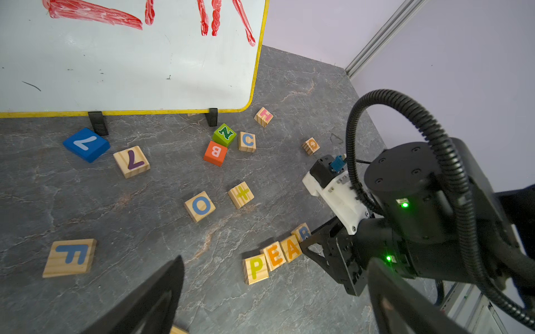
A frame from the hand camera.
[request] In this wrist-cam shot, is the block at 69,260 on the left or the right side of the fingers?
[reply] left
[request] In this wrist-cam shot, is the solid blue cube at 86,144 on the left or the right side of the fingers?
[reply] left
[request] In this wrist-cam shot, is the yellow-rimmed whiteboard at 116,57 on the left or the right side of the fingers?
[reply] left
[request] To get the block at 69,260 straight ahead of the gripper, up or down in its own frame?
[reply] down
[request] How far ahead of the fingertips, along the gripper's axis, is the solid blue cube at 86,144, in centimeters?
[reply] 15.4
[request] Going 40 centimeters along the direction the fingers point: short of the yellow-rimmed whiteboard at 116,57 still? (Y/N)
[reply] N
